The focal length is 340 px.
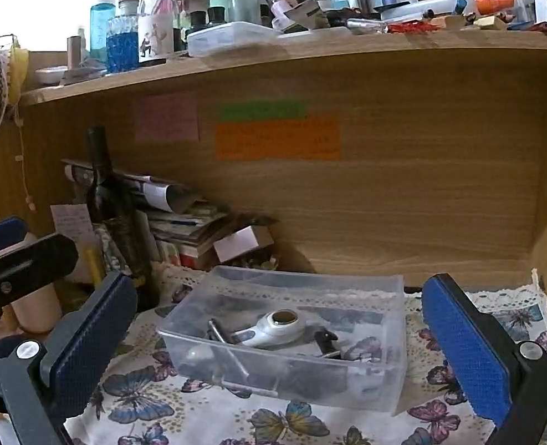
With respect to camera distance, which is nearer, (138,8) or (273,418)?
(273,418)

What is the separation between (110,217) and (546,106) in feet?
2.100

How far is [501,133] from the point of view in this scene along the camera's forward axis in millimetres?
398

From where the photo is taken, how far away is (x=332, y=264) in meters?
0.566

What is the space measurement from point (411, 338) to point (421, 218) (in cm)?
18.5

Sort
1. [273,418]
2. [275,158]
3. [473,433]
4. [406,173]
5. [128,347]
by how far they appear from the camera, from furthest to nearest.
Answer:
[275,158]
[406,173]
[128,347]
[273,418]
[473,433]

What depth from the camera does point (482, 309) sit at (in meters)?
0.402

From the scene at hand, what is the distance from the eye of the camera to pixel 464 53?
24.2cm

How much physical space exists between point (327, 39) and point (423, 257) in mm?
384

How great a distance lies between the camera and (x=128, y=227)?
467 mm

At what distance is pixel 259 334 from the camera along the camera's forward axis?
0.404 meters

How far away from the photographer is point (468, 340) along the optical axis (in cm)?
7.9

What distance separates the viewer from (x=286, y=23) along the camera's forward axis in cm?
28.5

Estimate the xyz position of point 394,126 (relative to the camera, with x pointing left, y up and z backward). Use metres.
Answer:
(-0.173, 0.134, -0.454)

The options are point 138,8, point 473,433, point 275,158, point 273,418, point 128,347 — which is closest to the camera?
point 473,433

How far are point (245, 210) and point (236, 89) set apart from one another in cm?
20.3

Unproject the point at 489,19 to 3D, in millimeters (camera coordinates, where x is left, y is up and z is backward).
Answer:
(-179, 160, -203)

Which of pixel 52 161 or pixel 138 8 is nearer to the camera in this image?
pixel 138 8

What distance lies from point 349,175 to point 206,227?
0.231 metres

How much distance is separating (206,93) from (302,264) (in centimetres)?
33.1

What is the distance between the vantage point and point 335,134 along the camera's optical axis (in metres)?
0.488

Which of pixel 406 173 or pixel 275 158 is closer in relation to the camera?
pixel 406 173

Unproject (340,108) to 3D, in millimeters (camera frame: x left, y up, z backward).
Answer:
(-98, 164, -471)
